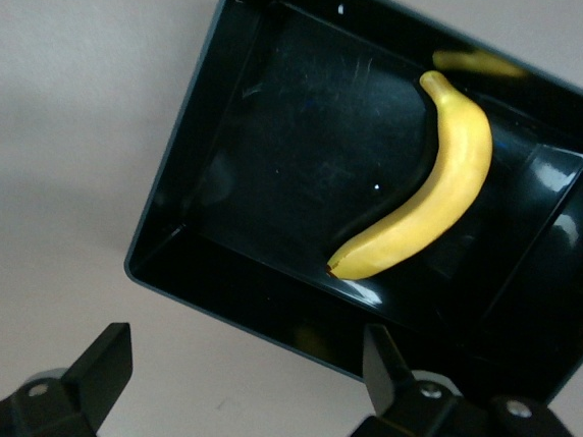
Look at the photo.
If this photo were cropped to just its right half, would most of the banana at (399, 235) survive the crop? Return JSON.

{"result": "yes"}

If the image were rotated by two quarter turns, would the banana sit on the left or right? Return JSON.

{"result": "left"}

